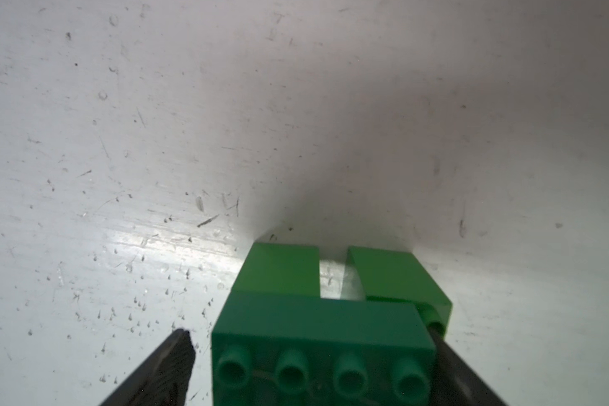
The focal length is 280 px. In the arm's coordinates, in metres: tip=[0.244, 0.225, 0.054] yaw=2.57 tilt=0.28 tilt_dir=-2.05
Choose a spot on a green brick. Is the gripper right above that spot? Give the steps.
Green brick: pixel (318, 364)
Going straight down, the gripper lands at: (305, 343)
Offset right in the image ≈ 0.003 m
Offset up in the image ≈ 0.009 m, ignoring height (the point only appears below the landing spot because of the viewpoint)
Image right, in the arm's axes = (cos(yaw), sin(yaw)) = (cos(2.57), sin(2.57)) = (-0.841, 0.541)
Image up, in the arm's axes = (-sin(yaw), cos(yaw)) = (-0.541, -0.841)
Move = offset right × image right + offset up × image up = 0.003 × (-0.841, 0.541) + 0.009 × (-0.541, -0.841) = (-0.007, -0.006) m
New position = tip + move = (0.244, 0.225) + (-0.007, -0.006) = (0.237, 0.219) m
Length of the move = √((-0.007)² + (-0.006)²) = 0.009 m
Lined up (within 0.02 m)? 0.009 < 0.02, so yes
